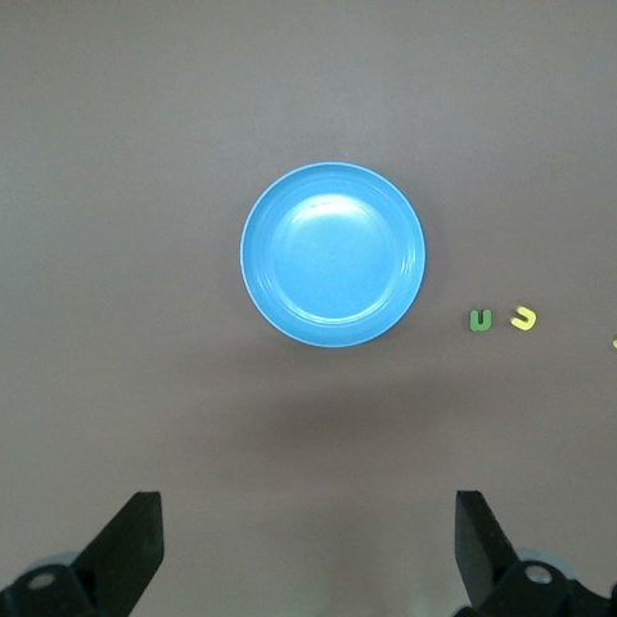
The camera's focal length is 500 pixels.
The empty blue plate measures 19.9 centimeters across.
